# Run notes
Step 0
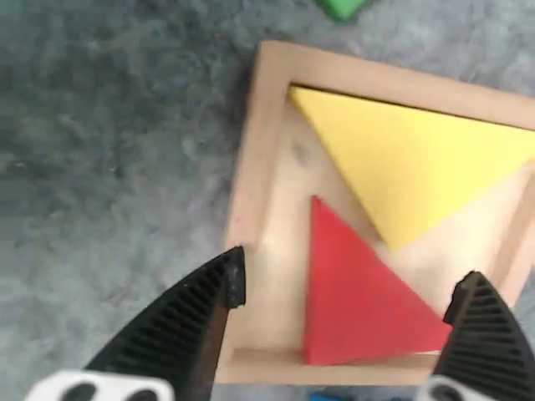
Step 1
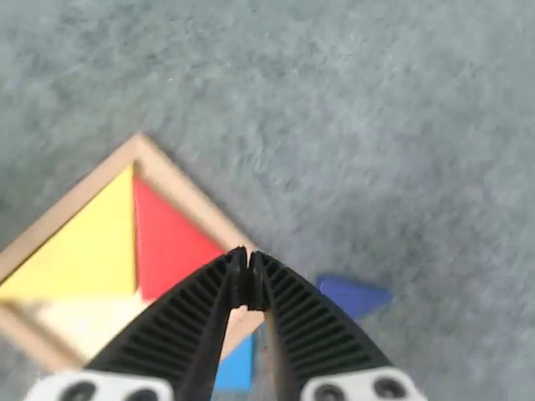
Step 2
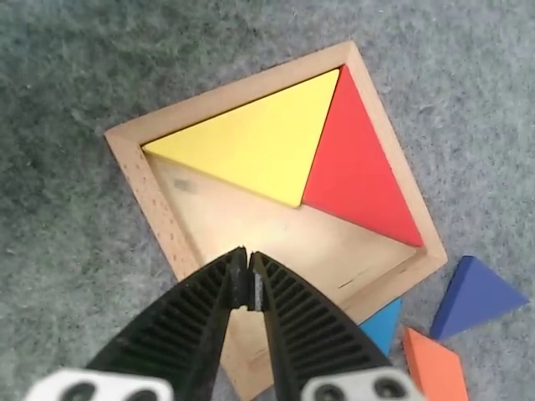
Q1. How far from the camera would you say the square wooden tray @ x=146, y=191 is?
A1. 150 millimeters

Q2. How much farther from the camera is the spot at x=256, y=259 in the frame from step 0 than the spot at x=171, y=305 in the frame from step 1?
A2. 40 millimeters

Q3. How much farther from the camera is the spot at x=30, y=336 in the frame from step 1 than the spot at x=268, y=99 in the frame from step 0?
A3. 80 millimeters

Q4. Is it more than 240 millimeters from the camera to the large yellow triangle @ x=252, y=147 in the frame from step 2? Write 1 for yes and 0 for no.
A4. 0

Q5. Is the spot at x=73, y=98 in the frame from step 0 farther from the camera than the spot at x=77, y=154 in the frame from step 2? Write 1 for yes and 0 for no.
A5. 0

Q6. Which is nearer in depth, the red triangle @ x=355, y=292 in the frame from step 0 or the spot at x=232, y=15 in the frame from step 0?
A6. the spot at x=232, y=15 in the frame from step 0

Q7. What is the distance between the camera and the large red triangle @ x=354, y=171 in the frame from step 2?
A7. 177 millimeters

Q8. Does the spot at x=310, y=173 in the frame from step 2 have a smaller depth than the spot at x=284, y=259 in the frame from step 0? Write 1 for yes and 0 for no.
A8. 0

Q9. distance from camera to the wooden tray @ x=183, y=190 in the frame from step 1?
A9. 204 millimeters

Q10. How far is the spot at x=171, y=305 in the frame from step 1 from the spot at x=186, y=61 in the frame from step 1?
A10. 146 millimeters

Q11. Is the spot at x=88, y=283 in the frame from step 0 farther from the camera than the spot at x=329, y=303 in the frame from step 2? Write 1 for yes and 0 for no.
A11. 1

